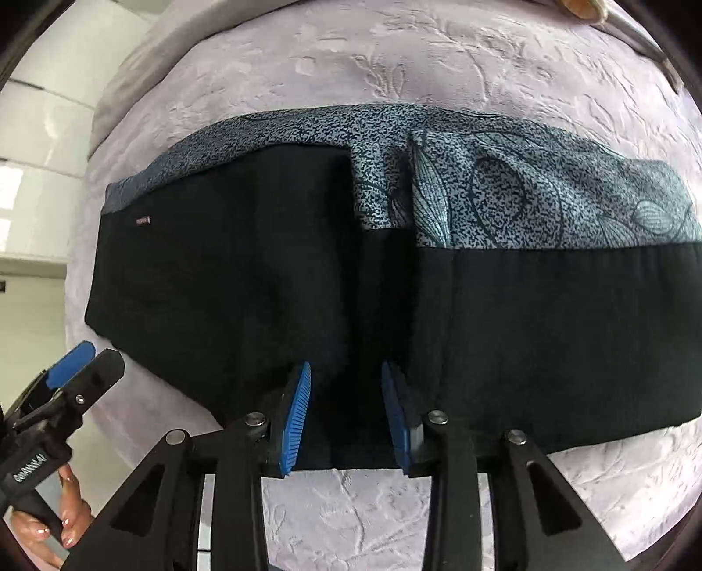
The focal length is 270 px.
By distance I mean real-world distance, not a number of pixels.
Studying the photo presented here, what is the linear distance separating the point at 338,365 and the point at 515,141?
161mm

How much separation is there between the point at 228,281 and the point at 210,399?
7.8 cm

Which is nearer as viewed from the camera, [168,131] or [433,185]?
[433,185]

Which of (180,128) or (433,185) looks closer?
(433,185)

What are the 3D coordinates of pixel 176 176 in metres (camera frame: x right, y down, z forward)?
(-0.135, -0.098, 0.169)

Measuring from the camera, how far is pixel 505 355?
0.116 metres

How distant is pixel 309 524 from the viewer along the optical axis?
5.80 inches

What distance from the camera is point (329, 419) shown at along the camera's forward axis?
13.1 cm

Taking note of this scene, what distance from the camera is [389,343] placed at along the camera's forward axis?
0.128m

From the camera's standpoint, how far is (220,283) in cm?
15.5

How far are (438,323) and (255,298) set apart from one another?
97 mm

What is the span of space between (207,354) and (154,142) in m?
0.257

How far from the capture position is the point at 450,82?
5.11 inches

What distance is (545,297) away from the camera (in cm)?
11.3

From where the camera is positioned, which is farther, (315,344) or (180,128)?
(180,128)

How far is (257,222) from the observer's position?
0.146 meters

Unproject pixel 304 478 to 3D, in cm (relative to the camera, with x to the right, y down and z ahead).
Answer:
(-2.7, 11.8, 15.0)
